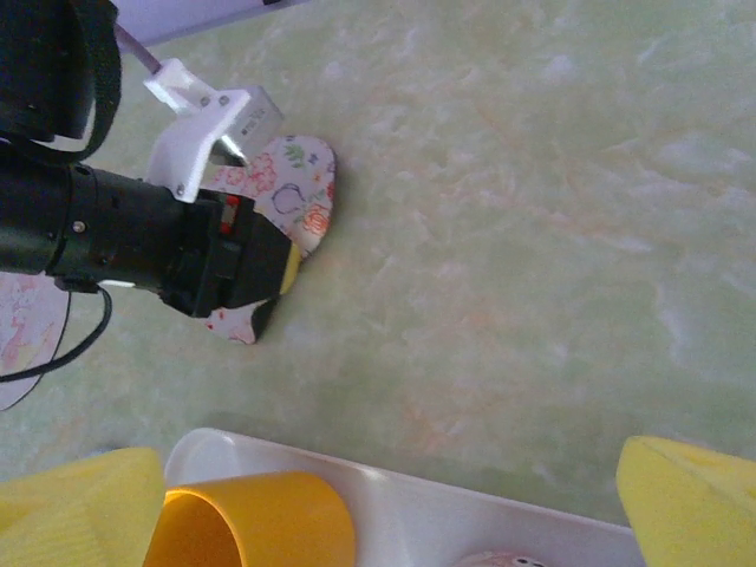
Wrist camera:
Pushing the yellow cup at (x=279, y=519) to the drawn-on coaster at (x=289, y=180) moves it, in depth from the camera, farther
The gripper lines up with the drawn-on coaster at (x=289, y=180) by moving to the left.
Sliding the drawn-on coaster at (x=289, y=180) over to the yellow cup at (x=279, y=519) would move it in the image in this vertical direction: down.
To line the yellow cup at (x=279, y=519) up with the gripper, the robot's other arm would have to move it in this image to the right.
